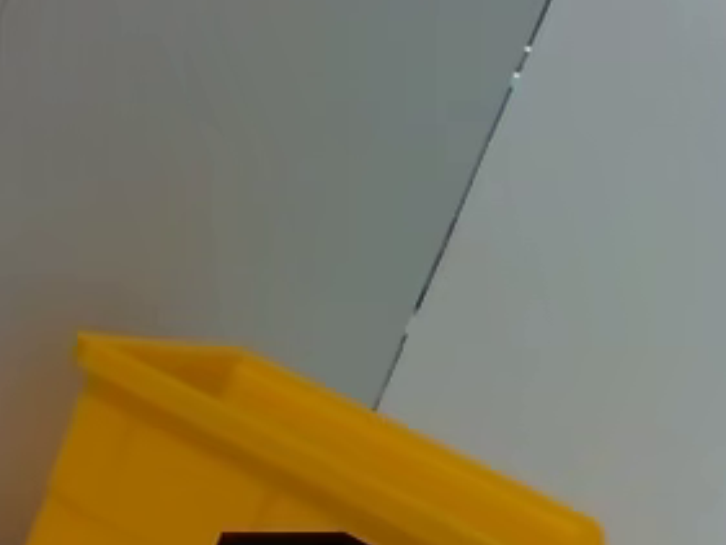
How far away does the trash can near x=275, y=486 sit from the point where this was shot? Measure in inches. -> Roughly 21.5 in from the viewpoint.
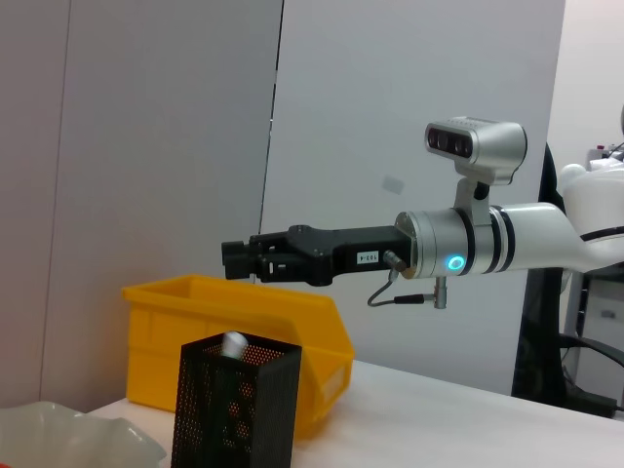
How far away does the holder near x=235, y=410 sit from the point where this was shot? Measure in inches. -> Roughly 17.3 in from the viewpoint.
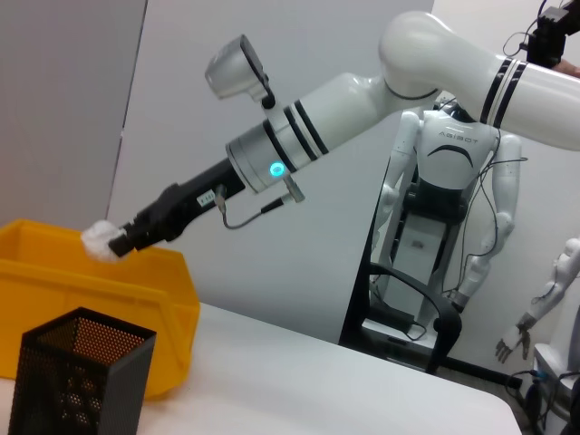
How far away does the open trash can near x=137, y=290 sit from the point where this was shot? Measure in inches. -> Roughly 19.5 in from the viewpoint.
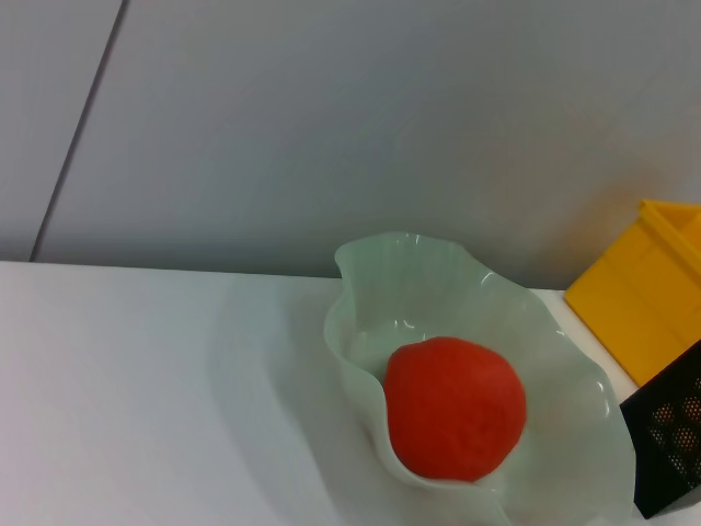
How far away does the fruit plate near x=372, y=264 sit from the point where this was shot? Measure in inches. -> Roughly 16.7 in from the viewpoint.
